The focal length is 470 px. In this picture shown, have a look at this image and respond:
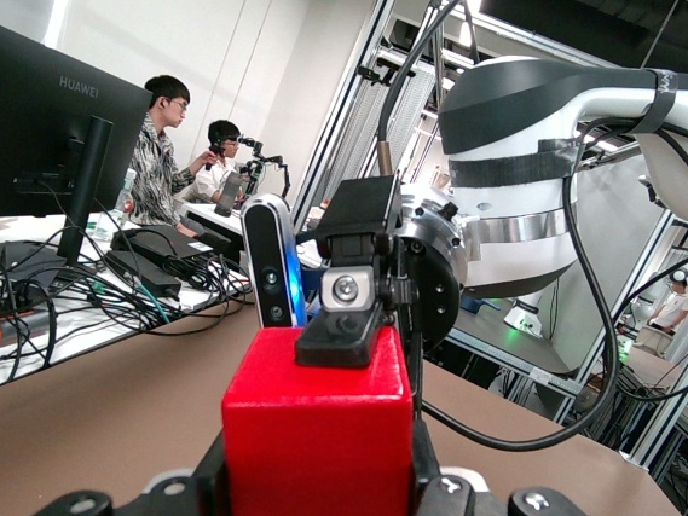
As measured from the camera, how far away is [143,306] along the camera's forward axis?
95.3 centimetres

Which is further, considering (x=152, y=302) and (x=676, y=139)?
(x=152, y=302)

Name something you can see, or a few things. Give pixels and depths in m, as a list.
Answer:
- red block (314,448): 0.121 m

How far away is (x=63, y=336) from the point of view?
75.5cm

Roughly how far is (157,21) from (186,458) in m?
3.033

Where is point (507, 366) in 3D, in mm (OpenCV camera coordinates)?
(729, 487, 2067)

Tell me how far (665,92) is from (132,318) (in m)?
0.894

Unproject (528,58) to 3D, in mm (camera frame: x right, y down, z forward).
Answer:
(137, -148, 346)

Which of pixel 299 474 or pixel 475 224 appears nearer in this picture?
pixel 299 474

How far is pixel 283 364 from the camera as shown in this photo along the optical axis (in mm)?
137

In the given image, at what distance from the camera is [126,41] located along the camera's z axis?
276.7 cm

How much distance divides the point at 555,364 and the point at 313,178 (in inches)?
61.55

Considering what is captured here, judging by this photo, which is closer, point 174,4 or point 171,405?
point 171,405

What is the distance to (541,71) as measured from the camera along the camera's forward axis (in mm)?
334

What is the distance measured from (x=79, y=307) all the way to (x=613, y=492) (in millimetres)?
1203

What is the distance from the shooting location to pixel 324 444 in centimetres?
12.1

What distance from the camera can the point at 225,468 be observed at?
0.443ft

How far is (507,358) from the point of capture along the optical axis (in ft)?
6.798
